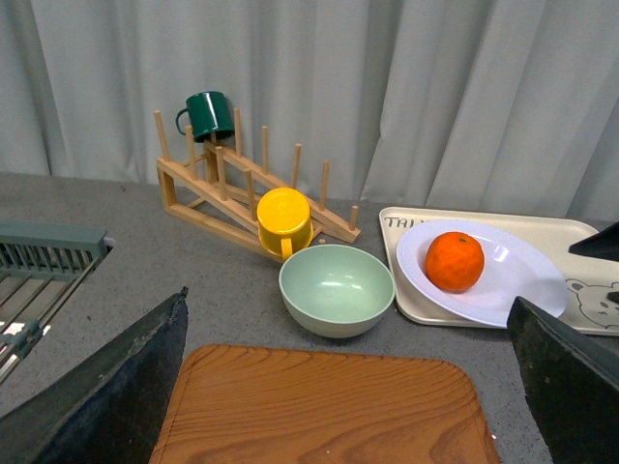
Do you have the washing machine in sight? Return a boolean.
false
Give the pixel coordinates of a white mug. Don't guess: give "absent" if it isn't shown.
absent
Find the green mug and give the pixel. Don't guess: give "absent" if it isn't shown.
(209, 115)
